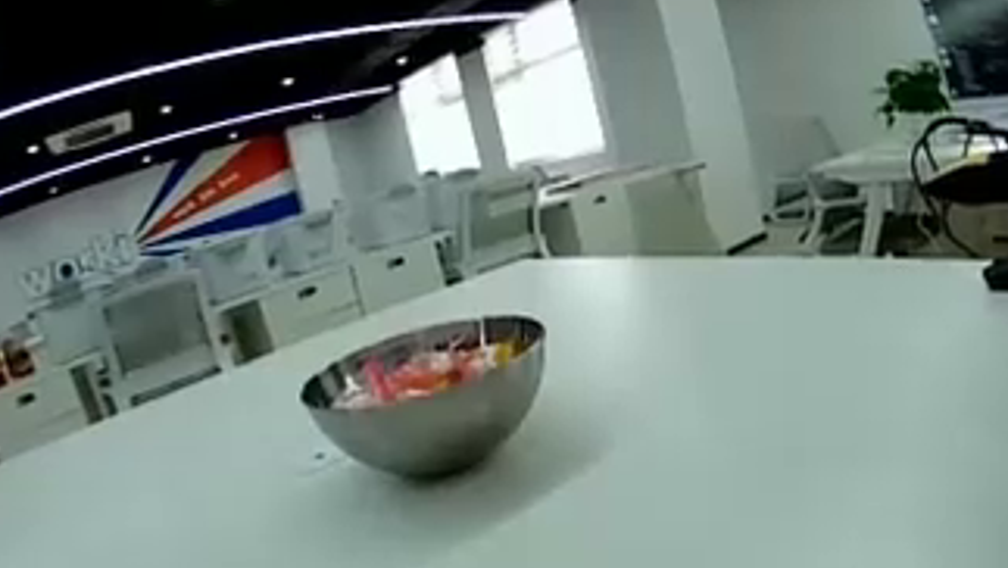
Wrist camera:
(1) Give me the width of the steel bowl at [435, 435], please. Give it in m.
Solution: 0.168 m.
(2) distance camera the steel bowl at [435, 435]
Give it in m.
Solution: 0.452 m.
